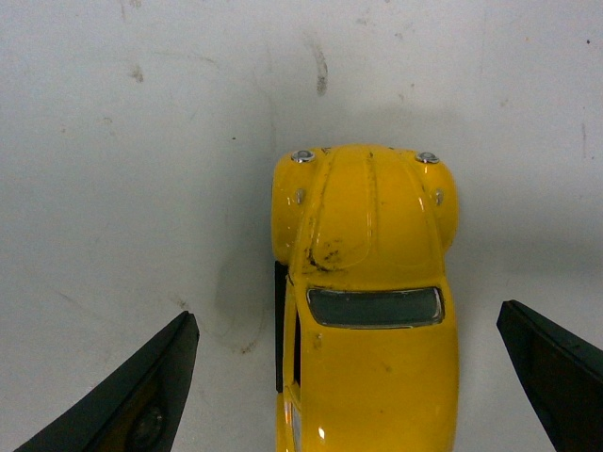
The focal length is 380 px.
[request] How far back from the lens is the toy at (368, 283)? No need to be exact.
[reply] 8 centimeters
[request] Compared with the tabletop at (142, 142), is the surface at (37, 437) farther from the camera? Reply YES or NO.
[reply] NO
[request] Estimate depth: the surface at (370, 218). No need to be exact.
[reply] 8 centimeters
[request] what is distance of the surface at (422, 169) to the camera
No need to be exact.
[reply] 9 centimeters
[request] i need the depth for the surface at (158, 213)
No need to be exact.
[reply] 11 centimeters
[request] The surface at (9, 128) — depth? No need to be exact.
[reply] 10 centimeters
